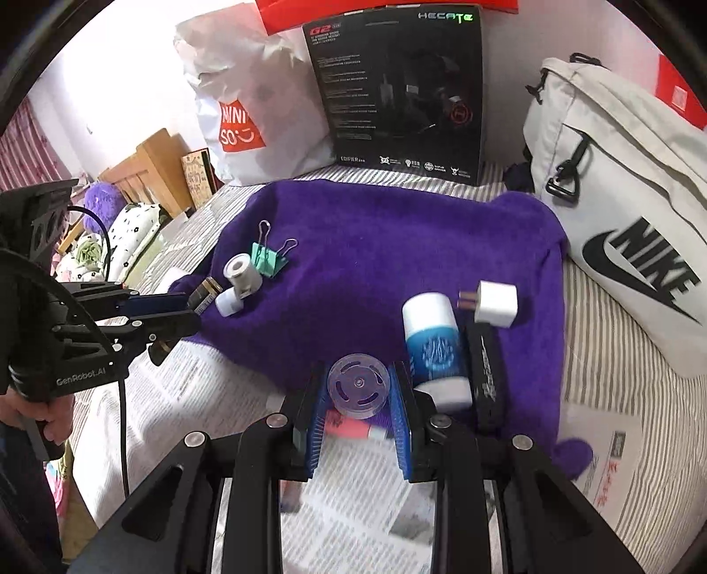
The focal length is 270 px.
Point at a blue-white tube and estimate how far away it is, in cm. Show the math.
Position in the image: (435, 347)
Edges: (409, 358), (462, 347)
Apparent size = √((462 - 409)² + (358 - 347)²) = 54 px
True size ≈ 3.3 cm
Distance = focal length · true size / apparent size = 270 · 3.3 / 54 = 16.5 cm
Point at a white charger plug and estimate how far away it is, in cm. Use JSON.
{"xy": [495, 303], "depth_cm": 17.5}
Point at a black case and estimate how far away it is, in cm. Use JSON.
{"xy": [486, 371], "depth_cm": 16.3}
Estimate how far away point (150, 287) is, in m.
0.312
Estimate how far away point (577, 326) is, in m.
0.179
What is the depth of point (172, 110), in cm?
51.4
